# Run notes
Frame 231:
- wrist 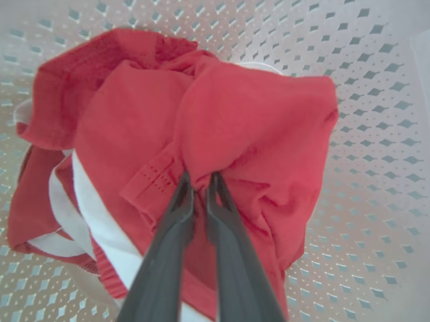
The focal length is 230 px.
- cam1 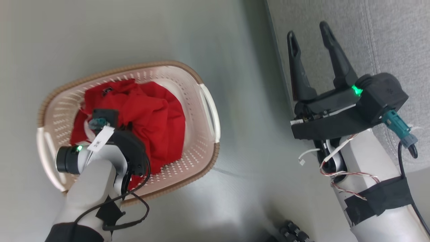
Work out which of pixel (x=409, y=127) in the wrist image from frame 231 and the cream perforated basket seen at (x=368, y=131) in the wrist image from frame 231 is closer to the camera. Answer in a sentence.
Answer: Checking pixel (x=409, y=127) in the wrist image from frame 231 against the cream perforated basket seen at (x=368, y=131) in the wrist image from frame 231, the one with less depth is pixel (x=409, y=127) in the wrist image from frame 231.
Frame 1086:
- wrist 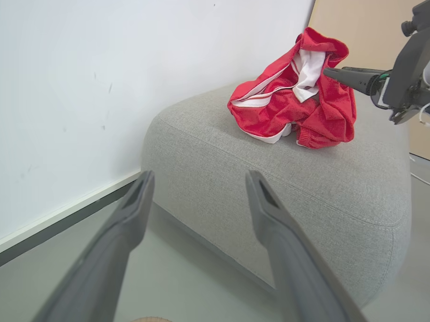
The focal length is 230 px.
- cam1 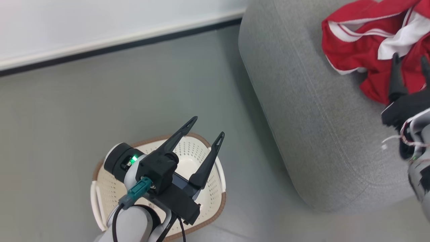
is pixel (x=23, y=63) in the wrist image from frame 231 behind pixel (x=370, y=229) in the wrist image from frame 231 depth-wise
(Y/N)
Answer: N
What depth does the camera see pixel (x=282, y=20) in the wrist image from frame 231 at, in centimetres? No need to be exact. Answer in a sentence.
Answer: The range from the camera to pixel (x=282, y=20) in the wrist image from frame 231 is 18 cm.
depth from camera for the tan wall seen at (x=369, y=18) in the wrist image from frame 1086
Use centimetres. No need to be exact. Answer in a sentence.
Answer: Seen from the camera, the tan wall seen at (x=369, y=18) in the wrist image from frame 1086 lies at a depth of 106 cm.
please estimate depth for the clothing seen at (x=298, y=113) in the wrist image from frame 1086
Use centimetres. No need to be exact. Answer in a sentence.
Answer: The estimated depth of the clothing seen at (x=298, y=113) in the wrist image from frame 1086 from the camera is 40 cm.
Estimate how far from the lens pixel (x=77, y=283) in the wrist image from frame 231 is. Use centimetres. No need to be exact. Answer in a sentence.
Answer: The distance from the camera to pixel (x=77, y=283) in the wrist image from frame 231 is 17 cm.
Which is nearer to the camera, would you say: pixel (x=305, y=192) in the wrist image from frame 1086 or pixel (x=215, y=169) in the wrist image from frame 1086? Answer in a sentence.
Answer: Of pixel (x=305, y=192) in the wrist image from frame 1086 and pixel (x=215, y=169) in the wrist image from frame 1086, the one in front from the camera's view is pixel (x=305, y=192) in the wrist image from frame 1086.
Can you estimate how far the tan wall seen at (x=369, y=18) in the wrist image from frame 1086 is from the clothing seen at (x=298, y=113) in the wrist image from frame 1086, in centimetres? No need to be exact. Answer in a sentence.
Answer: A string stretched from the clothing seen at (x=298, y=113) in the wrist image from frame 1086 to the tan wall seen at (x=369, y=18) in the wrist image from frame 1086 would measure 103 cm.
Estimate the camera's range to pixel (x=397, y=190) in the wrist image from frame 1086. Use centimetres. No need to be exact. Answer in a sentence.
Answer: The camera depth at pixel (x=397, y=190) in the wrist image from frame 1086 is 39 cm.
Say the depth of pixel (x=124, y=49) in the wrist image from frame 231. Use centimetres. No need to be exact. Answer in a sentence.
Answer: The distance between the lens and pixel (x=124, y=49) in the wrist image from frame 231 is 15 cm.
